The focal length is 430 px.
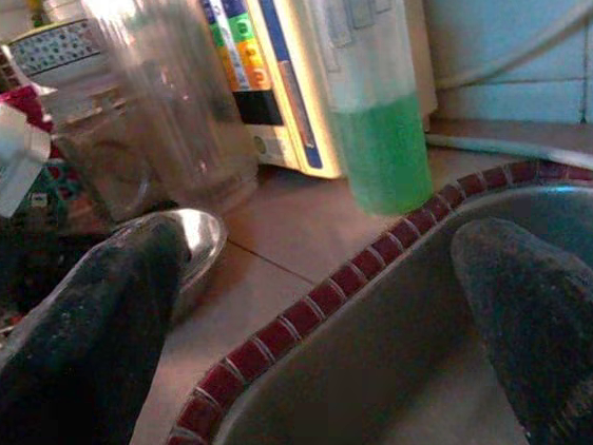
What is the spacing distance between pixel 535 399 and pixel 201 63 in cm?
36.6

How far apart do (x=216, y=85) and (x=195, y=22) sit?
0.06m

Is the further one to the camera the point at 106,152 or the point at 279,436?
the point at 106,152

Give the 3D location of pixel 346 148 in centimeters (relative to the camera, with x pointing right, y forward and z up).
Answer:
(3.7, 30.8, 5.5)

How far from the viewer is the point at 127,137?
0.41 metres

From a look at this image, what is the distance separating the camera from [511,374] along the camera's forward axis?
78mm

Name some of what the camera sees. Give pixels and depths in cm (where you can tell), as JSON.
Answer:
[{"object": "clear glass jar", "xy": [169, 90]}, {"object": "soap bottle", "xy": [374, 100], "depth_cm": 27.4}]

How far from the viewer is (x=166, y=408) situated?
0.720 ft

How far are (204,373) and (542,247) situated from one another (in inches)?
7.86

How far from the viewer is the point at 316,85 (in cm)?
31.2

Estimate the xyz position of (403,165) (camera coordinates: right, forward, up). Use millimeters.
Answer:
(76, 297, 41)

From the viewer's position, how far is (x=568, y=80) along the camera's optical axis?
34.8cm

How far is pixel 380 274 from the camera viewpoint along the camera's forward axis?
0.925 feet

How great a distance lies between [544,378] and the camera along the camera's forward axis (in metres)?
0.07

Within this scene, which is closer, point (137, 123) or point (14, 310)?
point (14, 310)

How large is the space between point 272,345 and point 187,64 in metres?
0.25

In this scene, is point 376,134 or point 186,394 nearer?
point 186,394

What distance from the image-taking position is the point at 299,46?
30.1 centimetres
